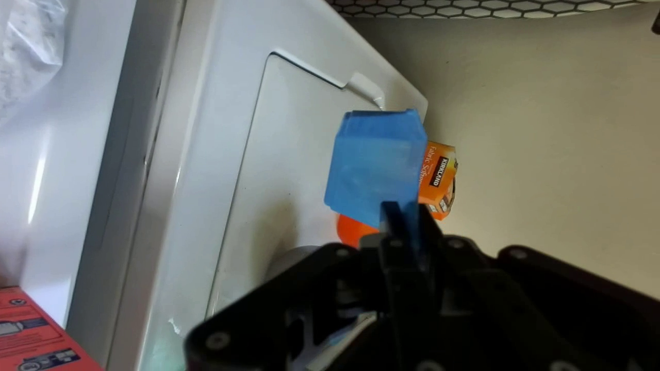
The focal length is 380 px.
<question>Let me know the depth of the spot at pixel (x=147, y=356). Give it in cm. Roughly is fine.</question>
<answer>36 cm</answer>
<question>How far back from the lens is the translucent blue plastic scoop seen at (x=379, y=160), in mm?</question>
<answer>177 mm</answer>
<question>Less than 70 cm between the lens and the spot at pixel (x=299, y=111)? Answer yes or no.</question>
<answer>Yes</answer>
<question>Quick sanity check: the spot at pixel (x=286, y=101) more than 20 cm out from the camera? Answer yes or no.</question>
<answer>Yes</answer>
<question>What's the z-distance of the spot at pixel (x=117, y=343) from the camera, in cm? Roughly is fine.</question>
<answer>37 cm</answer>
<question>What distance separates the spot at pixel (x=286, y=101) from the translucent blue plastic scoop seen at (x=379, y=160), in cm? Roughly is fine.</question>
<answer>29 cm</answer>
